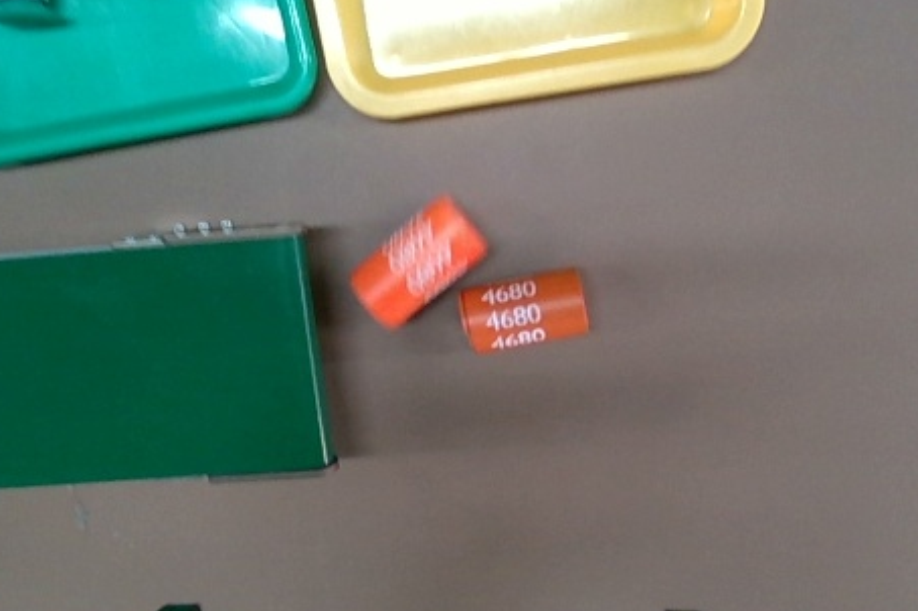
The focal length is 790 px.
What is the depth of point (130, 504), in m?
0.589
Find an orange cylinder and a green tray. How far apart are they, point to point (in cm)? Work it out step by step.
Orange cylinder: pixel (530, 310), depth ≈ 50.5 cm
Green tray: pixel (201, 53), depth ≈ 49.8 cm
Offset across the image ≈ 26.7 cm
Depth offset = 50.5 - 49.8 = 0.7 cm
Straight-line distance = √(offset across the image² + depth offset²) = √(26.7² + 0.7²) = 26.7 cm
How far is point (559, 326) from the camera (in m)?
0.512
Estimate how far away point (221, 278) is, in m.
0.469
